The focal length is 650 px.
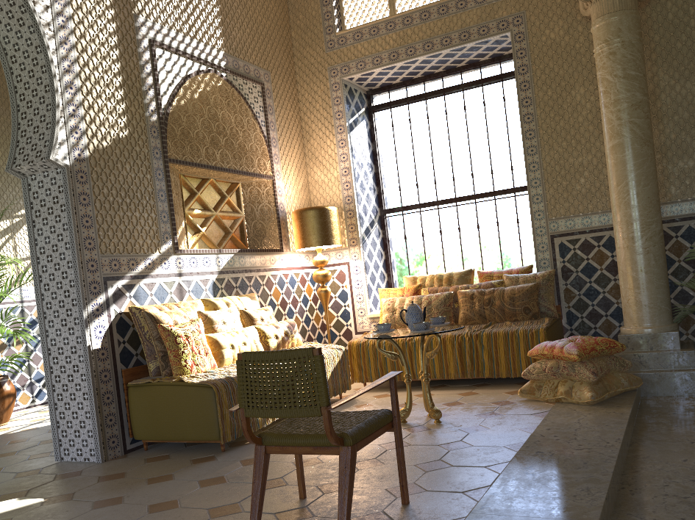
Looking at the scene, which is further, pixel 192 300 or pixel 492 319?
pixel 492 319

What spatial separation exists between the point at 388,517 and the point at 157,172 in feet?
17.6

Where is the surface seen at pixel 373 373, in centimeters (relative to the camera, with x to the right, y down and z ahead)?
(38, 164, 929)

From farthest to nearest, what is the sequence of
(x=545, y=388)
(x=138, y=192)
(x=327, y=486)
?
1. (x=138, y=192)
2. (x=545, y=388)
3. (x=327, y=486)

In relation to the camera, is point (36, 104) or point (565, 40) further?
point (565, 40)

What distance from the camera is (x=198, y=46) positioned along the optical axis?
9.06 metres

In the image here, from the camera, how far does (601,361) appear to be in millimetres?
7066

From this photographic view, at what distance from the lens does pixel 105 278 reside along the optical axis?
7.08 meters

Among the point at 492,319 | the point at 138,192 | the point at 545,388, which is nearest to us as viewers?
the point at 545,388

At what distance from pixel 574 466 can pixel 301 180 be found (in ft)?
24.1

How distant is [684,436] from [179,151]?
6.56 m

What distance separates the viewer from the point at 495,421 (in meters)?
6.52

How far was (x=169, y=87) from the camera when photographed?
332 inches

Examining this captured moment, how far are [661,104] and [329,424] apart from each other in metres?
7.22

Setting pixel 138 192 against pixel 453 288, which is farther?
pixel 453 288

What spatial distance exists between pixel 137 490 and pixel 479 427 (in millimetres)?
3249

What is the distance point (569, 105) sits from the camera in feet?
30.6

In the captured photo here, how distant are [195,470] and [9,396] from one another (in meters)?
5.48

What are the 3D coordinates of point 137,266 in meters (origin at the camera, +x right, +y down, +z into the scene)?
(-2.42, 0.07, 7.52)

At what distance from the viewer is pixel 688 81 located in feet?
28.3

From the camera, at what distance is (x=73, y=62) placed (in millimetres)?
7091

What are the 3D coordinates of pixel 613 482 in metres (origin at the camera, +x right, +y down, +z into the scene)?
(1.91, 1.59, 4.57)

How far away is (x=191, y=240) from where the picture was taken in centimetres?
884
